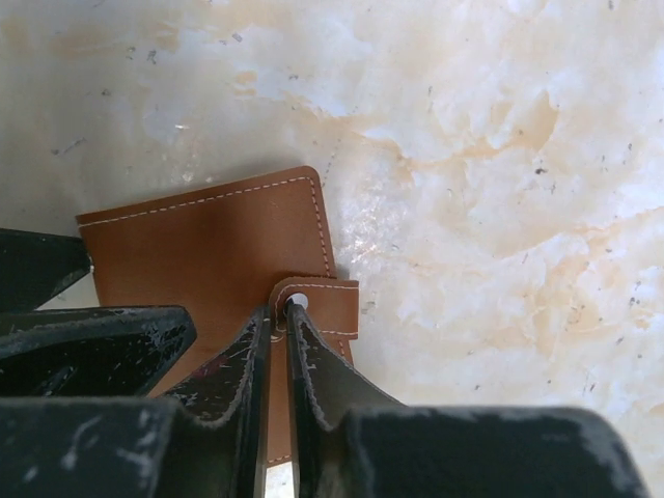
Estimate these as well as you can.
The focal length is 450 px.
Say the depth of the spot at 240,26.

approx. 5.7 inches

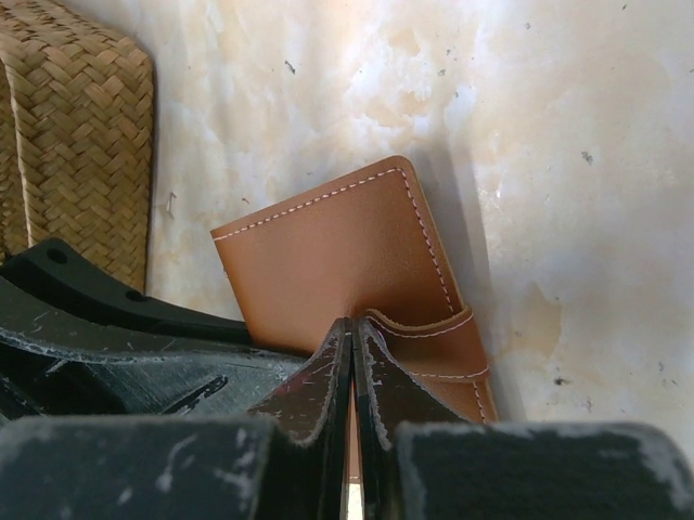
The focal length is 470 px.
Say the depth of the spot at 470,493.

approx. 1.2 inches

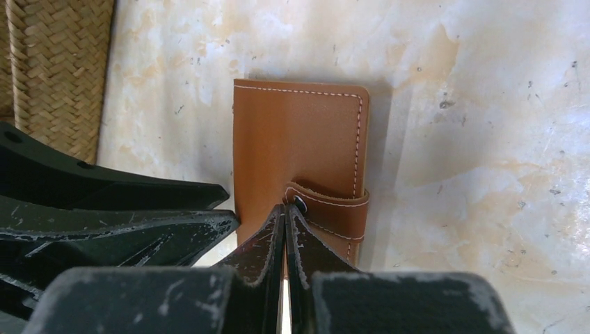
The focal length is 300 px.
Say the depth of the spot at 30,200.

approx. 5.9 inches

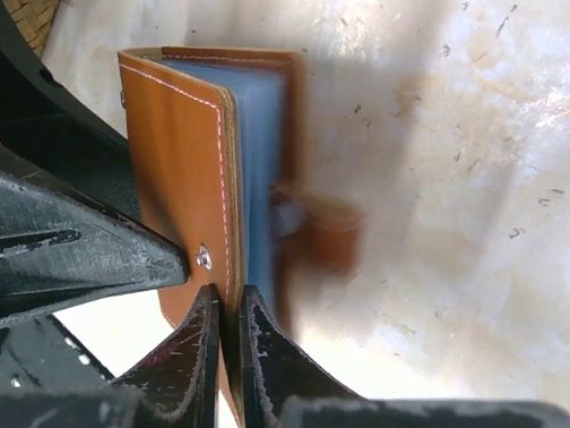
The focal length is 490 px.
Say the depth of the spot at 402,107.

approx. 6.1 inches

